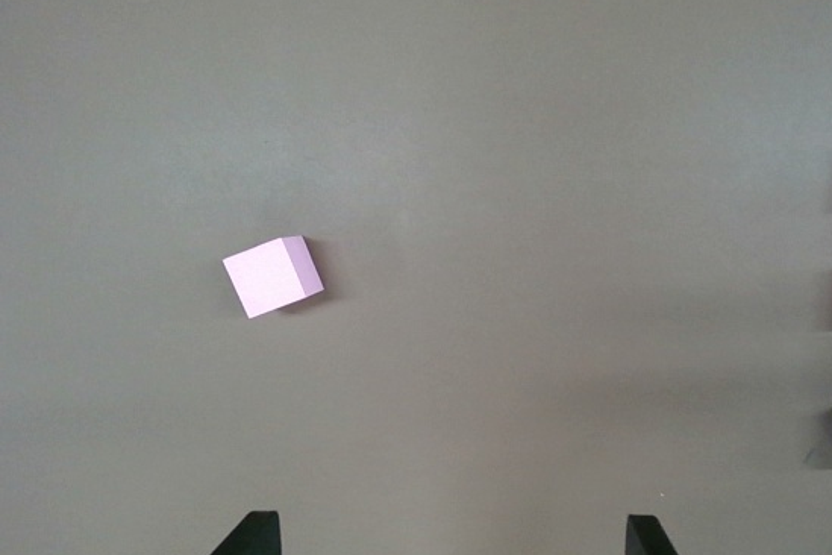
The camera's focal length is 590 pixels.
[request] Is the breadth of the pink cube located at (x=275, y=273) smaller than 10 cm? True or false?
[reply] True
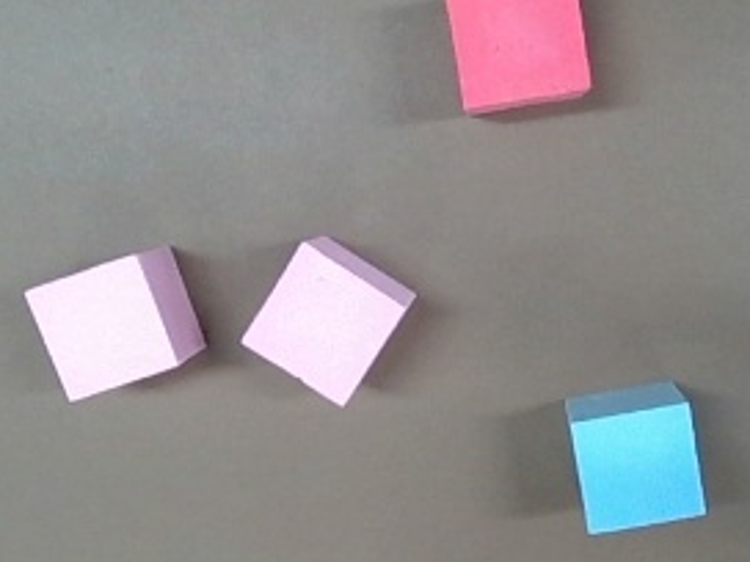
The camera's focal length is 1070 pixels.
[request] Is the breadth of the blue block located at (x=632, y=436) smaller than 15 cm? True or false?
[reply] True
